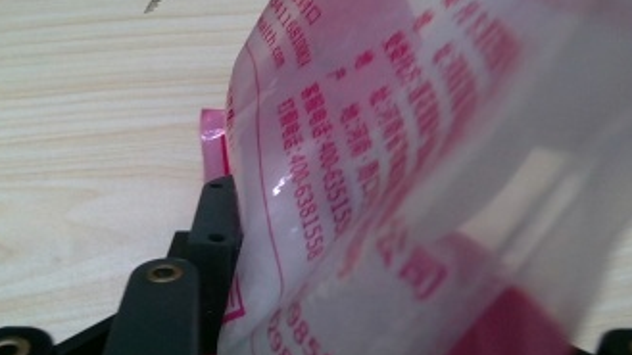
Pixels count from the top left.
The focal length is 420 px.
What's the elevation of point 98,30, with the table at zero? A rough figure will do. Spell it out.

zero centimetres

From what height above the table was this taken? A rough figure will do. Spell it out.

thirteen centimetres

